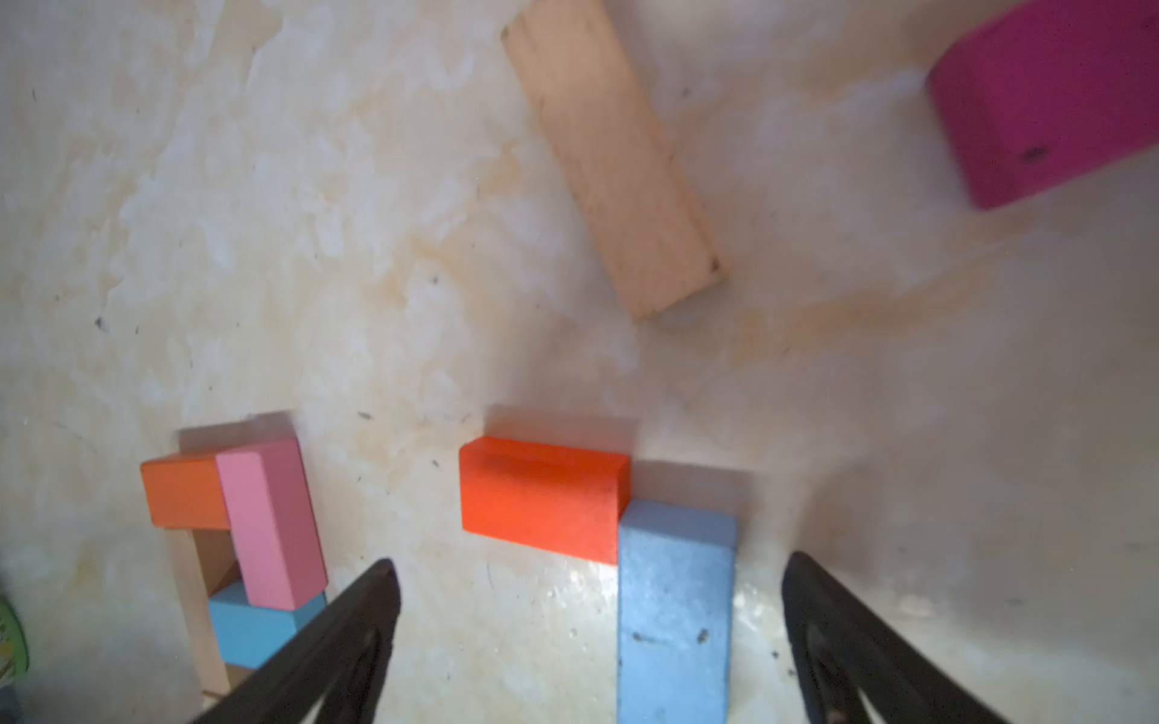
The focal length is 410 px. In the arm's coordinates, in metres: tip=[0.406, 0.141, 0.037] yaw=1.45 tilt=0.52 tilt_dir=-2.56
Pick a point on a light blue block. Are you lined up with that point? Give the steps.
Light blue block: pixel (678, 544)
Going straight down, the gripper lands at: (603, 555)
Error right in the picture ~ 0.020 m
Error up in the picture ~ 0.007 m
Picture right, in the arm's axes = (cos(yaw), sin(yaw)) = (cos(1.45), sin(1.45)) = (0.121, 0.993)
Picture up, in the arm's axes = (-sin(yaw), cos(yaw)) = (-0.993, 0.121)
Move = error right * picture right + error up * picture up = 0.020 * (0.121, 0.993) + 0.007 * (-0.993, 0.121) = (-0.005, 0.021) m
Goal = tip + move = (0.406, 0.141) + (-0.005, 0.021) = (0.401, 0.162) m
Length of the move = sqrt((-0.005)**2 + 0.021**2) = 0.022 m
Lined up (within 0.02 m)? 0.022 >= 0.02, so no
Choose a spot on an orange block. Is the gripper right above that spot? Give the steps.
Orange block: pixel (545, 496)
Going straight down, the gripper lands at: (603, 555)
Error right in the picture ~ -0.017 m
Error up in the picture ~ 0.013 m
Picture right, in the arm's axes = (cos(yaw), sin(yaw)) = (cos(1.45), sin(1.45)) = (0.121, 0.993)
Picture up, in the arm's axes = (-sin(yaw), cos(yaw)) = (-0.993, 0.121)
Move = error right * picture right + error up * picture up = -0.017 * (0.121, 0.993) + 0.013 * (-0.993, 0.121) = (-0.015, -0.015) m
Goal = tip + move = (0.406, 0.141) + (-0.015, -0.015) = (0.391, 0.126) m
Length of the move = sqrt((-0.015)**2 + (-0.015)**2) = 0.021 m
Lined up (within 0.02 m)? 0.021 >= 0.02, so no
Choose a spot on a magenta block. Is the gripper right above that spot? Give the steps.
Magenta block: pixel (263, 476)
Going straight down, the gripper lands at: (603, 555)
Error right in the picture ~ -0.134 m
Error up in the picture ~ 0.003 m
Picture right, in the arm's axes = (cos(yaw), sin(yaw)) = (cos(1.45), sin(1.45)) = (0.121, 0.993)
Picture up, in the arm's axes = (-sin(yaw), cos(yaw)) = (-0.993, 0.121)
Move = error right * picture right + error up * picture up = -0.134 * (0.121, 0.993) + 0.003 * (-0.993, 0.121) = (-0.019, -0.133) m
Goal = tip + move = (0.406, 0.141) + (-0.019, -0.133) = (0.387, 0.008) m
Length of the move = sqrt((-0.019)**2 + (-0.133)**2) = 0.134 m
Lined up (within 0.02 m)? 0.134 >= 0.02, so no
